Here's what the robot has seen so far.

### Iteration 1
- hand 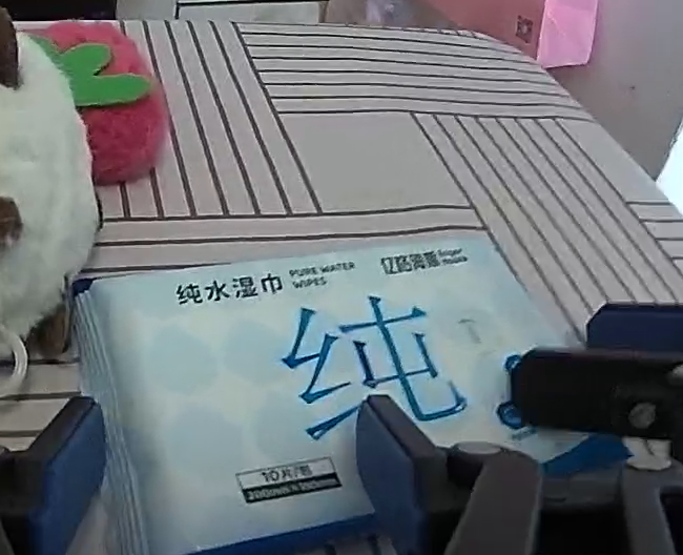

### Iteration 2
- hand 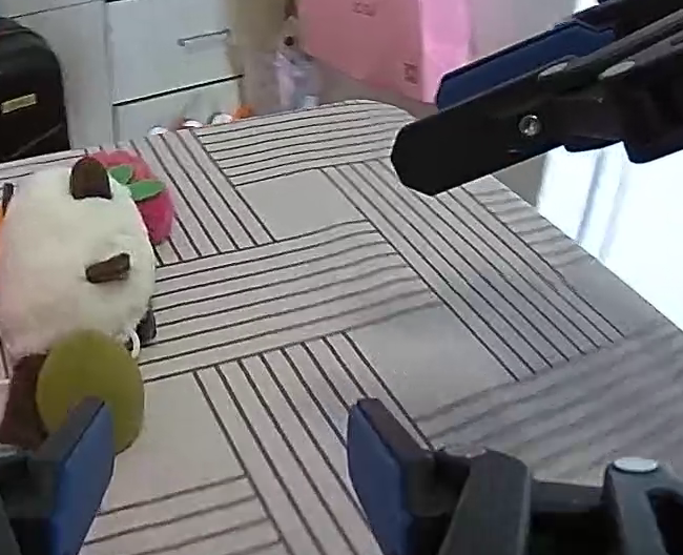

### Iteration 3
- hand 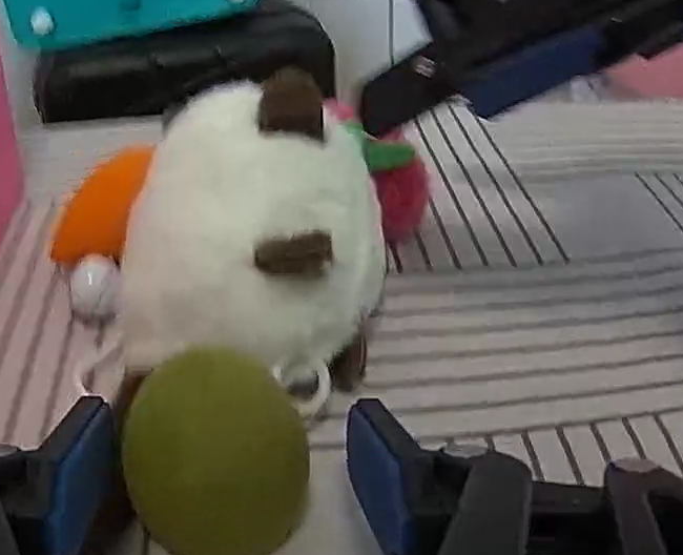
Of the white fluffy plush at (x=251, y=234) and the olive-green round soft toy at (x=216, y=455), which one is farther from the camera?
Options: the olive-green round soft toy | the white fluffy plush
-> the white fluffy plush
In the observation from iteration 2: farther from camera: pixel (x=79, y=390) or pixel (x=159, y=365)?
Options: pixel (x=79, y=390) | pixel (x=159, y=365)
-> pixel (x=159, y=365)
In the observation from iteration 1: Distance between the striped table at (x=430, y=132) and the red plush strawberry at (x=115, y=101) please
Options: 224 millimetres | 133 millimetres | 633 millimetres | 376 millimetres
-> 133 millimetres
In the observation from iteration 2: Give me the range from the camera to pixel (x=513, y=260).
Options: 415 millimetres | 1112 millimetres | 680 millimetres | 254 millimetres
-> 415 millimetres
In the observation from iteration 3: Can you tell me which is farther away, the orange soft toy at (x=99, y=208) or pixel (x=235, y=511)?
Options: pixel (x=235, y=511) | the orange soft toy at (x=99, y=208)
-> the orange soft toy at (x=99, y=208)
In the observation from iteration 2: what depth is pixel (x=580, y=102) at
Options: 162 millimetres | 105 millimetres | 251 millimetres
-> 162 millimetres
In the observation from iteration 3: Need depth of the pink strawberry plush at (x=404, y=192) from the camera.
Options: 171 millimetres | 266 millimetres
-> 266 millimetres
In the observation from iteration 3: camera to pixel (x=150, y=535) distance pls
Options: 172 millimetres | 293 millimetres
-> 172 millimetres
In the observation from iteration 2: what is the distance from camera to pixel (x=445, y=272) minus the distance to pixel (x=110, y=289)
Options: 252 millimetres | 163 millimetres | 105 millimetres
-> 105 millimetres
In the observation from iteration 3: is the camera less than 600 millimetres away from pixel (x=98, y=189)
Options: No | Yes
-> Yes
